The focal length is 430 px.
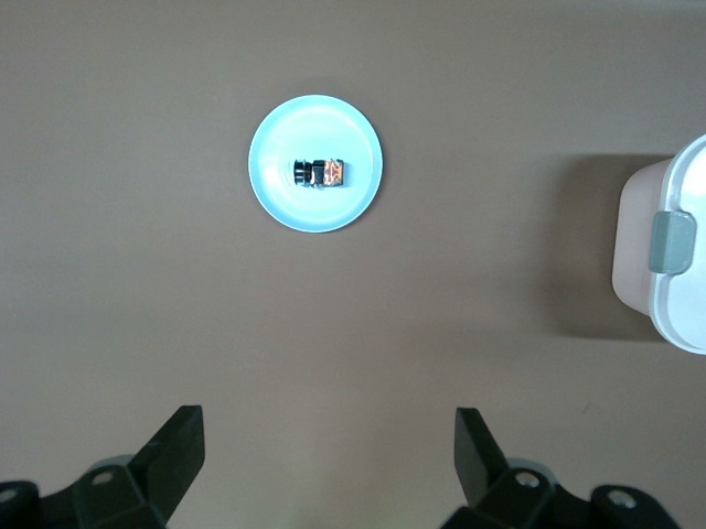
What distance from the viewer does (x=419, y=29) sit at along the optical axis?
1.875 ft

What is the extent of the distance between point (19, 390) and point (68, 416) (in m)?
0.088

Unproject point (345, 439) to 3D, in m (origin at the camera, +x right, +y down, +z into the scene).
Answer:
(-0.016, 0.261, 0.655)

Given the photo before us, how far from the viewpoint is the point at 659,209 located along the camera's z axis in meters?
0.449

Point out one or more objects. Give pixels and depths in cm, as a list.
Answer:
- switch (318, 172): 57.8 cm
- blue plate (276, 198): 60.5 cm

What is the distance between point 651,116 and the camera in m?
0.568

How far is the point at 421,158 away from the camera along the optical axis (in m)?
0.594

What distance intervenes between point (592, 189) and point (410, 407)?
1.327 feet

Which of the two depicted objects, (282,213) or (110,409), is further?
(110,409)

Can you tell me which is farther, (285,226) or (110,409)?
(110,409)

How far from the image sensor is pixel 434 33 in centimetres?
57.1

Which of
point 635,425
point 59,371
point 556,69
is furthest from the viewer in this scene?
point 59,371

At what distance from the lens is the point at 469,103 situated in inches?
22.83

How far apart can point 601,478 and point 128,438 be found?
736 mm

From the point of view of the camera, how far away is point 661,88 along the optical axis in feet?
1.846

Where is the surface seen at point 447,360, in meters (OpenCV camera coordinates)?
(0.134, 0.135, 0.629)

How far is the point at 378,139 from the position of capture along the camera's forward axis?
59.4 centimetres

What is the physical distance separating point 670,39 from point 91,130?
2.638ft
